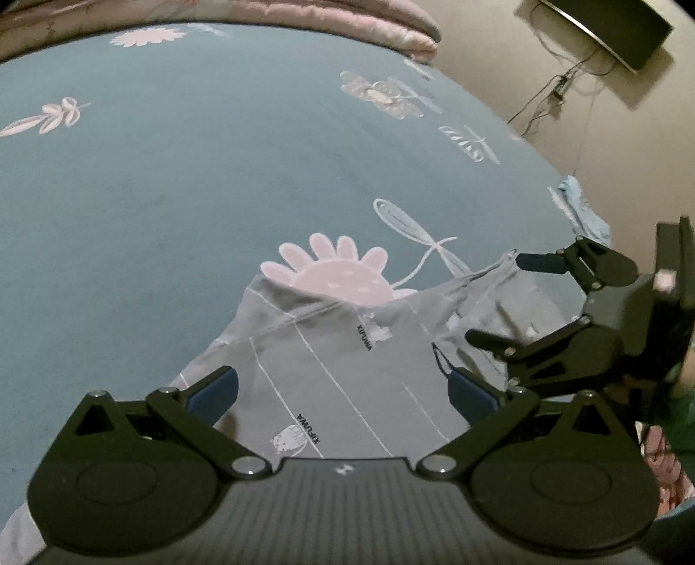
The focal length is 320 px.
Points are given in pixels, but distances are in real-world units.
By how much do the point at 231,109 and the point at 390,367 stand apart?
0.330m

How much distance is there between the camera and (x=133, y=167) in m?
0.224

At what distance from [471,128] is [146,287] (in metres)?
0.761

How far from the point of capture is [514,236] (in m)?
0.449

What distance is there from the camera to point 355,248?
28.1 centimetres

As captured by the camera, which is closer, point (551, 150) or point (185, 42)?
point (185, 42)

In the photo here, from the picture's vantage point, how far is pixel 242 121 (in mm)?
315

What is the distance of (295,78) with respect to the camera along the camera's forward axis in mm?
433

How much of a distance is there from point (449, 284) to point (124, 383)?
285mm

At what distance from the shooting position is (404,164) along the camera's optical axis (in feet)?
1.336

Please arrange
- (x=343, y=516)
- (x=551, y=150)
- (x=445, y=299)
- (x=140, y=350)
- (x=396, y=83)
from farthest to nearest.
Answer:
1. (x=551, y=150)
2. (x=396, y=83)
3. (x=445, y=299)
4. (x=140, y=350)
5. (x=343, y=516)

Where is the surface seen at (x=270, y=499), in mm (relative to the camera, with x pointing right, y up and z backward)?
(-13, -38, -50)

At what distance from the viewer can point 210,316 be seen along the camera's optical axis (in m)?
0.195

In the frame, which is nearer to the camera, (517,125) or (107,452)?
(107,452)

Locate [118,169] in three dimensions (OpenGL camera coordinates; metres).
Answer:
(-0.196, 0.108, -0.217)

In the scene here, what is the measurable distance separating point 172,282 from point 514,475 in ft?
0.690

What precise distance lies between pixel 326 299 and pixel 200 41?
0.549 m

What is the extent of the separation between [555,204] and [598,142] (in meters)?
0.959

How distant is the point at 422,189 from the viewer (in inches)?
15.32

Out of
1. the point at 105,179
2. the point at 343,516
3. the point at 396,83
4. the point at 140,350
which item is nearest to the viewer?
the point at 343,516

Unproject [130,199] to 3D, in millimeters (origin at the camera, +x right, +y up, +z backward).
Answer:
(-169, 74, -209)

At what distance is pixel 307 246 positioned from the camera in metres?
0.259

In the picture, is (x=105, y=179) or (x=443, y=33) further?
(x=443, y=33)
